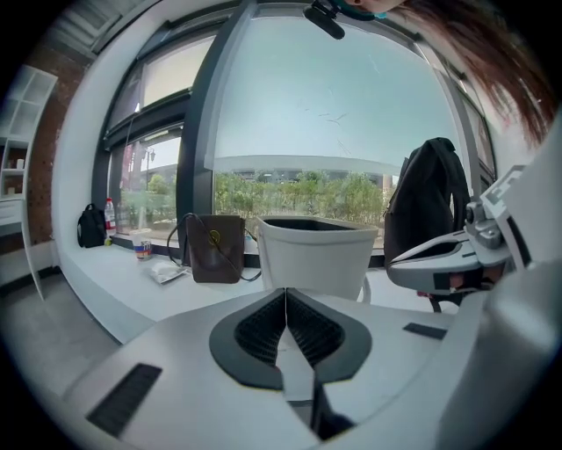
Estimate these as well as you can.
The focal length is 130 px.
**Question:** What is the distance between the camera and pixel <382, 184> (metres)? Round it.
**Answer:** 0.48 metres.

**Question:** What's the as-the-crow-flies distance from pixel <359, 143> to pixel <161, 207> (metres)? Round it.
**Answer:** 0.93 metres.

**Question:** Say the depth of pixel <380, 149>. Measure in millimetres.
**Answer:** 439 millimetres.

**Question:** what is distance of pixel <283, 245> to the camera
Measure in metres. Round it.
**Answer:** 0.15 metres.

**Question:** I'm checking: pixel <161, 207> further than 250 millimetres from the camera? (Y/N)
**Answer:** Y.

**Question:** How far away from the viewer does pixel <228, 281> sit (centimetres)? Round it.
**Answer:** 33 centimetres.

